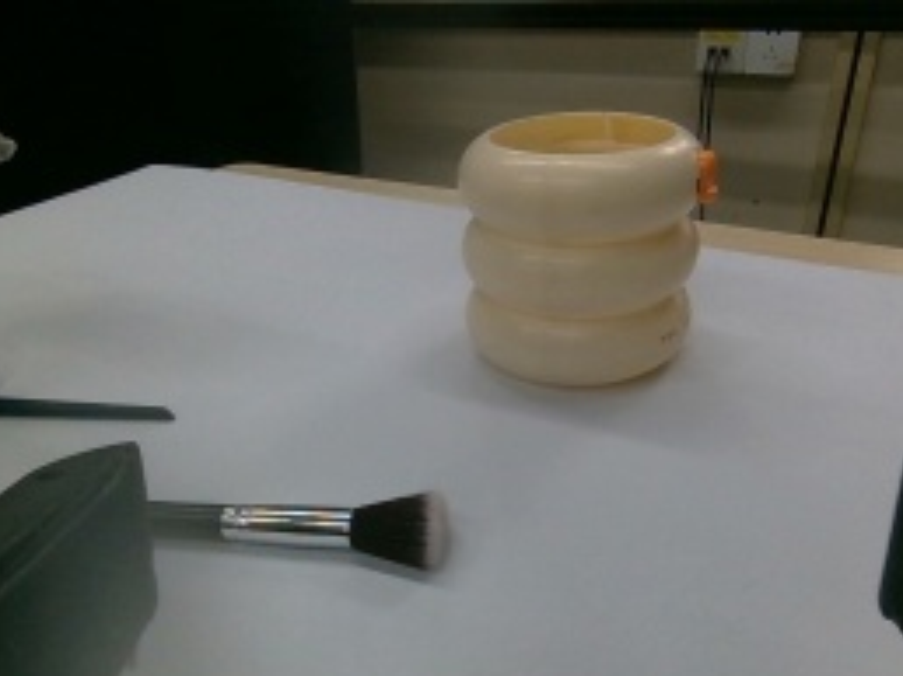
If the arm adds an item to the right end of the row formed by the silver ferrule and the cream ribbed cup, which one does it go next to, the cream ribbed cup or the silver ferrule? Format: JSON
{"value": "the cream ribbed cup"}

From the camera's view, which side of the silver ferrule faces away from the cream ribbed cup, left or right, so a sideways reach there won't hit the cream ribbed cup? Format: JSON
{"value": "left"}

